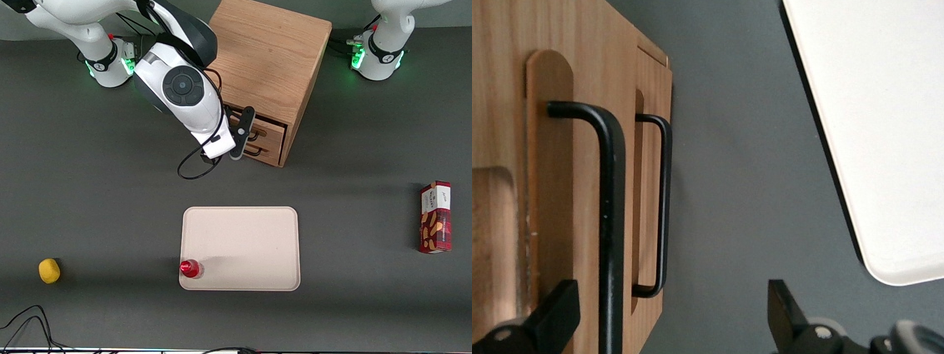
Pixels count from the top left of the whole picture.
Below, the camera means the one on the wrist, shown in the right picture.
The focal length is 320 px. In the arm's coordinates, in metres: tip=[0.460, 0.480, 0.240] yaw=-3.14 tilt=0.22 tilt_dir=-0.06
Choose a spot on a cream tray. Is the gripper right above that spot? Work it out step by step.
Cream tray: at (886, 125)
Spot straight below the gripper: (727, 193)
Gap right in the picture ≈ 0.178 m
Gap up in the picture ≈ 0.082 m
Picture right, in the arm's axes = (cos(yaw), sin(yaw)) = (cos(-3.14), sin(-3.14)) = (-1.000, -0.002)
Picture up, in the arm's axes = (-sin(yaw), cos(yaw)) = (0.002, -1.000)
Move = gap right · picture right + gap up · picture up = 0.178 · (-1.000, -0.002) + 0.082 · (0.002, -1.000) = (-0.178, -0.082) m
New position = tip + move = (0.460, 0.480) + (-0.178, -0.082) = (0.282, 0.398) m
Length of the move = √((-0.178)² + (-0.082)²) = 0.196 m
Lined up (within 0.02 m)? 0.196 ≥ 0.02, so no
